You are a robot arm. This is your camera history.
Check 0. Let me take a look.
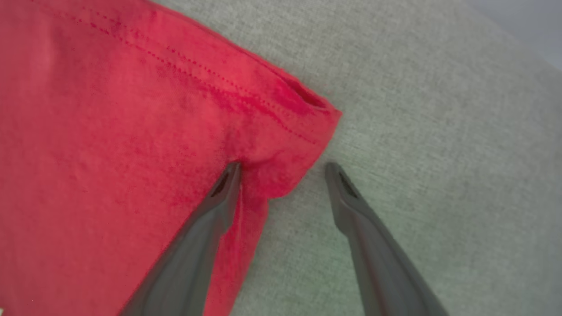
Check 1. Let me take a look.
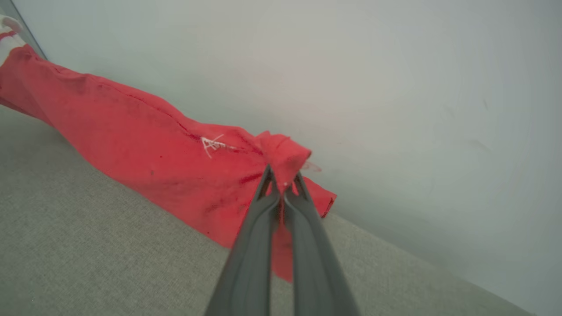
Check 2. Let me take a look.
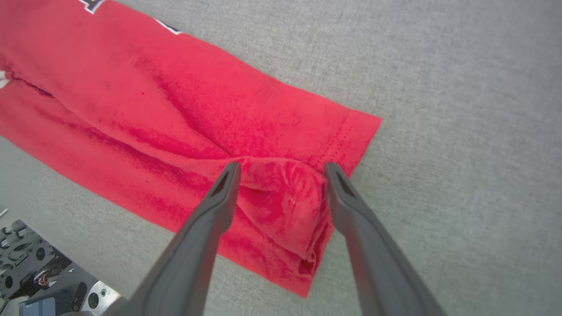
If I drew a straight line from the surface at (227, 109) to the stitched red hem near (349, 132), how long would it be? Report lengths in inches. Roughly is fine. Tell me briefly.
About 3 in, straight-line.

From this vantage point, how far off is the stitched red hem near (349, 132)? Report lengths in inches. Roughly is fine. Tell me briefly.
Roughly 5 in.

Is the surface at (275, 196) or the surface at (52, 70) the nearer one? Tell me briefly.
That would be the surface at (275, 196).

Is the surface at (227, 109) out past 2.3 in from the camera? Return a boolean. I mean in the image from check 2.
True

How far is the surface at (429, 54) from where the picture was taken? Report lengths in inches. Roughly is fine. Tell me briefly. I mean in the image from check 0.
4 in, roughly.

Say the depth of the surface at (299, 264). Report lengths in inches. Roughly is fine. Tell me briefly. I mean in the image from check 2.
5 in or so.

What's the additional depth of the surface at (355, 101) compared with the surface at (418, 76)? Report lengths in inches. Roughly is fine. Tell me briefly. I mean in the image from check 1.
Something like 2 in.

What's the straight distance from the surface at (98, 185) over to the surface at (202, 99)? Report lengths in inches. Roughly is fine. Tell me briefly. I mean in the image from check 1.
About 11 in, straight-line.

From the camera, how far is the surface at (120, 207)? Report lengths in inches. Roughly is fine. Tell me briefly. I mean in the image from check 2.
About 6 in from the camera.

